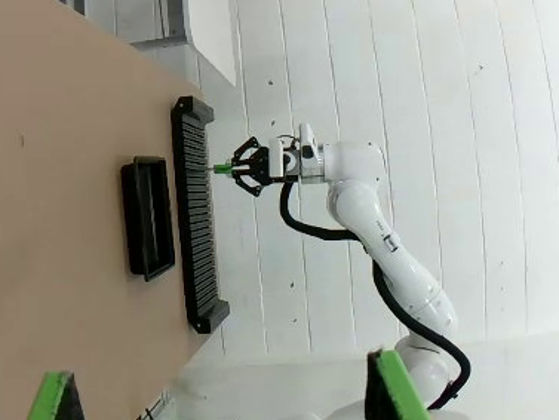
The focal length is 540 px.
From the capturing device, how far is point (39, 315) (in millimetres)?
527

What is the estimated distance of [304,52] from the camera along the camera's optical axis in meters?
2.230

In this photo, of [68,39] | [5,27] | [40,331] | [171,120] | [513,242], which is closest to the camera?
[5,27]

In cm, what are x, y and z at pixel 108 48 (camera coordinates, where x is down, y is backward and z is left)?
(-24.6, -75.8, 25.6)

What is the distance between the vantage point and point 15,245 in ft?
1.622

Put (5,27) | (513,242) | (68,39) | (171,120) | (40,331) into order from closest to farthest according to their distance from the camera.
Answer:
(5,27) < (40,331) < (68,39) < (171,120) < (513,242)

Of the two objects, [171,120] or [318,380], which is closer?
[171,120]

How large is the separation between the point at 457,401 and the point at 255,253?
111.8 centimetres

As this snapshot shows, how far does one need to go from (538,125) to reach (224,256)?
1.488 meters

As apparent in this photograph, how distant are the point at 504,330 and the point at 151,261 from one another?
1.841 m

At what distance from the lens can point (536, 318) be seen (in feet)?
7.107

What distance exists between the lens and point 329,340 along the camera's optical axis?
2.268m

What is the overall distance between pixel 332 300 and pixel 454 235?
1.930 feet

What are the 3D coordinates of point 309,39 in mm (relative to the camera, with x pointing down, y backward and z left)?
(-731, -2225, -134)

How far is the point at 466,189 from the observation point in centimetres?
218.0

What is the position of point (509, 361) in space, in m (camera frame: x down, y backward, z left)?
(0.660, -2.152, -1.019)

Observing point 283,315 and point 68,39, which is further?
point 283,315

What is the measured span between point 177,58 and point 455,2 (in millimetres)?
1250

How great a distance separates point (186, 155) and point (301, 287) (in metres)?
1.330

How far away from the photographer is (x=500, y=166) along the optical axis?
84.83 inches

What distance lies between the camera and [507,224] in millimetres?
2165

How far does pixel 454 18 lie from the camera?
2134mm

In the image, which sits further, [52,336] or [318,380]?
[318,380]
